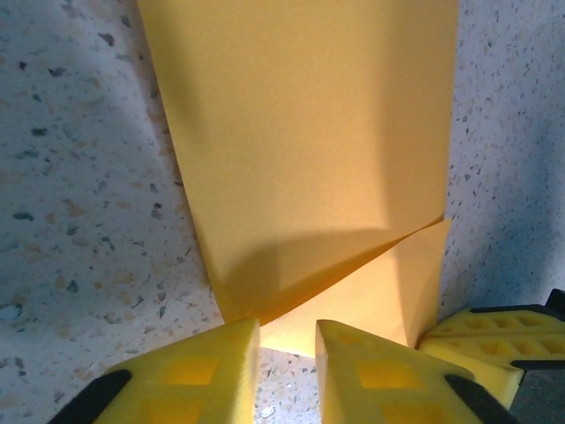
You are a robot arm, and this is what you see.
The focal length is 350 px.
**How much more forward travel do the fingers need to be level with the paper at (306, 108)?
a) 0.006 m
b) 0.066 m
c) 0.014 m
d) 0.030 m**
d) 0.030 m

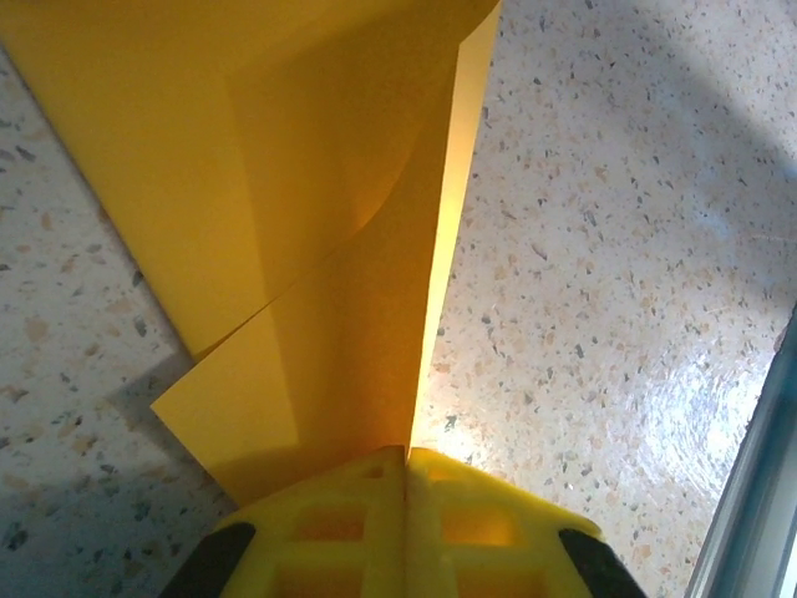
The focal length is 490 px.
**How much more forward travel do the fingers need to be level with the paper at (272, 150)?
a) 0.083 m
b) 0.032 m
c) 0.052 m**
b) 0.032 m

